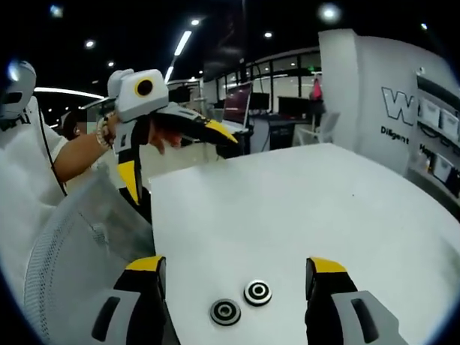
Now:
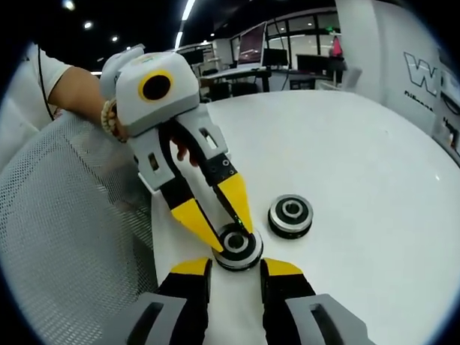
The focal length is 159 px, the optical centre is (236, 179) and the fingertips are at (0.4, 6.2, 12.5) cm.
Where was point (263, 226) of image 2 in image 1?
[240, 297]
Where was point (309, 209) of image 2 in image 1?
[269, 290]
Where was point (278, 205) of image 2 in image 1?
[250, 287]
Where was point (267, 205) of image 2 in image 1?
[242, 283]
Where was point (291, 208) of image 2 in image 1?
[258, 289]
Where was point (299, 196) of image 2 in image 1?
[265, 281]
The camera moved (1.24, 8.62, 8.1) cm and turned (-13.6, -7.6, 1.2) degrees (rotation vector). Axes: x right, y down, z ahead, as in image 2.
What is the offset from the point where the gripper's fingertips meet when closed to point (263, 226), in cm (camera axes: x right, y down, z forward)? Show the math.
In image 1: (240, 297)
Lens distortion: too large to triangulate
Estimated depth ≈ 15.2 cm
Right of the camera ≈ 2.7 cm
Down from the camera ≈ 4.6 cm
Offset = (right, down, depth) − fingertips = (2.7, 4.6, 15.2) − (0.4, 6.2, 12.5) = (2.3, -1.6, 2.7) cm
Between the fingers? no
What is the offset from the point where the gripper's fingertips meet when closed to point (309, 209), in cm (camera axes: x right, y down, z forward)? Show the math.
In image 1: (269, 290)
Lens distortion: too large to triangulate
Estimated depth ≈ 13.7 cm
Right of the camera ≈ 6.9 cm
Down from the camera ≈ 2.8 cm
Offset = (right, down, depth) − fingertips = (6.9, 2.8, 13.7) − (0.4, 6.2, 12.5) = (6.5, -3.4, 1.2) cm
Between the fingers? no
